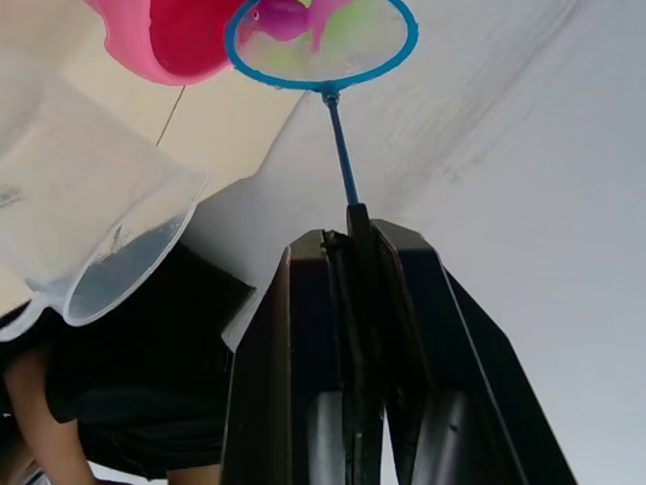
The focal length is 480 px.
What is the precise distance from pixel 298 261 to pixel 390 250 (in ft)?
0.048

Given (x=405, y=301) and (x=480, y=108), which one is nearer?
(x=405, y=301)

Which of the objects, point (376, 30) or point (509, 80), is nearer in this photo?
point (376, 30)

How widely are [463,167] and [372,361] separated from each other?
0.778 m

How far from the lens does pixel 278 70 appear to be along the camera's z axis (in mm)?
188

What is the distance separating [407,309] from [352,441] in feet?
0.068

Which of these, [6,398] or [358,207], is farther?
[6,398]

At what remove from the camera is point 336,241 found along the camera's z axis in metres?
0.084

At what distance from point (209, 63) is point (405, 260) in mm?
175

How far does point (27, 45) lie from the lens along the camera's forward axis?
0.757 ft

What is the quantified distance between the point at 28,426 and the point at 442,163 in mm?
883

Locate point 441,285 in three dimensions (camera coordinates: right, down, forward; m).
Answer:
(0.017, 0.006, 0.070)

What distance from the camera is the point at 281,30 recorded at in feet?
0.637

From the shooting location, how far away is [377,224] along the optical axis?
3.35 inches

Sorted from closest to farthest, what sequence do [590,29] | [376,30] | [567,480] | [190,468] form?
[567,480]
[376,30]
[590,29]
[190,468]

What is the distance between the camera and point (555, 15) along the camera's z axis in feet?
2.146

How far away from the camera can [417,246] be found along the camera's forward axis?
76 mm

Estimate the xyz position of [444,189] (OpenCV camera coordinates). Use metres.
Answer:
(0.209, -0.091, 0.825)

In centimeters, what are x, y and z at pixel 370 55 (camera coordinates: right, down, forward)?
(1.9, -7.6, 19.0)

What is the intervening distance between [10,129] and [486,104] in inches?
26.52

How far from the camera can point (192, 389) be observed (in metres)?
0.896

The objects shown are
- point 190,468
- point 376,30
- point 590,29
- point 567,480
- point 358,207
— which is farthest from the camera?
point 190,468

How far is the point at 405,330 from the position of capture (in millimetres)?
65
